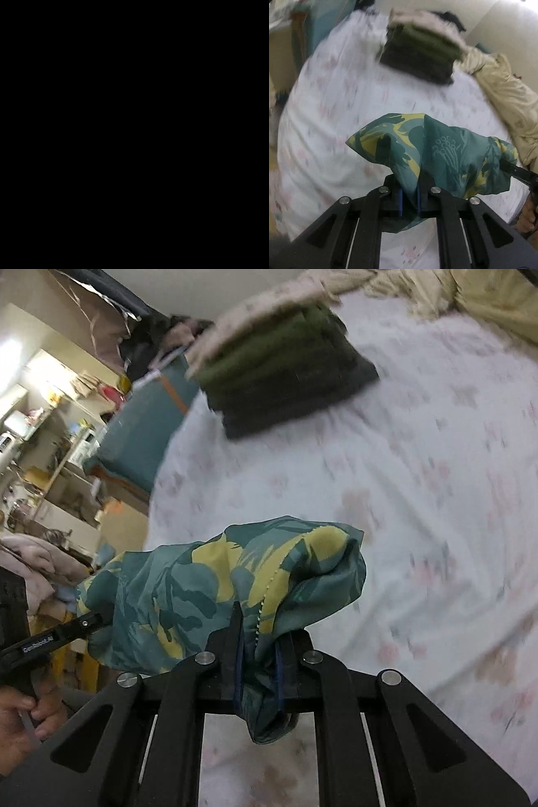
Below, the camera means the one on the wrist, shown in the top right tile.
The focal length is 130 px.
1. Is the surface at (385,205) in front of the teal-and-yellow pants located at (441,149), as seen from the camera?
yes
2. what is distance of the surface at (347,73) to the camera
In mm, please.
It's roughly 326 millimetres from the lens.
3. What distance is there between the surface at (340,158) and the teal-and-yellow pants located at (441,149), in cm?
I'd say 20 centimetres.
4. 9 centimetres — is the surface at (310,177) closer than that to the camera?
no
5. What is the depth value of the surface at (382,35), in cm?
About 52 centimetres.
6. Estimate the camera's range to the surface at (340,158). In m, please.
It's about 0.23 metres away.
